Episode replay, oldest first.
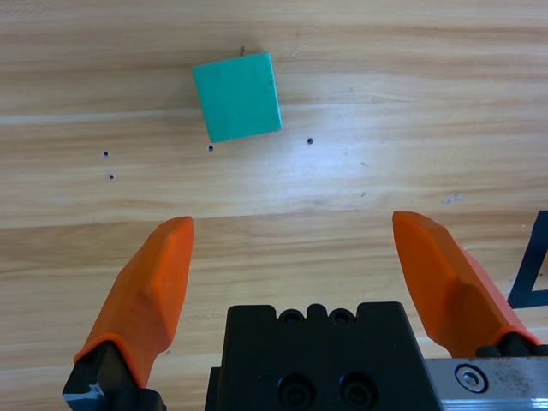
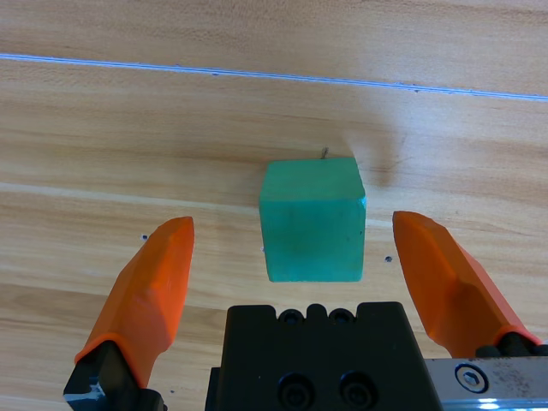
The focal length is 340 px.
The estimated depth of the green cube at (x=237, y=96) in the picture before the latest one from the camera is 6.9 inches.
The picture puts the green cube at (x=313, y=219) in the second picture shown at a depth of 5.1 inches.
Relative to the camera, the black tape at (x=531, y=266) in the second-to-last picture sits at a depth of 11.5 inches.
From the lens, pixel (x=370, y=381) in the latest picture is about 2.5 inches away.
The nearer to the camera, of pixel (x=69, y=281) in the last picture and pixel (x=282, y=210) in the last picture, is pixel (x=282, y=210) in the last picture.
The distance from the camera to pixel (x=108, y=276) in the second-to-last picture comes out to 10.4 inches.
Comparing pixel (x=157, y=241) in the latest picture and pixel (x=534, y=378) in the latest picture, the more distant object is pixel (x=157, y=241) in the latest picture.
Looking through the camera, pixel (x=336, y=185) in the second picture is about 5.2 inches away.
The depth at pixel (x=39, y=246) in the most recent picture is 8.0 inches.
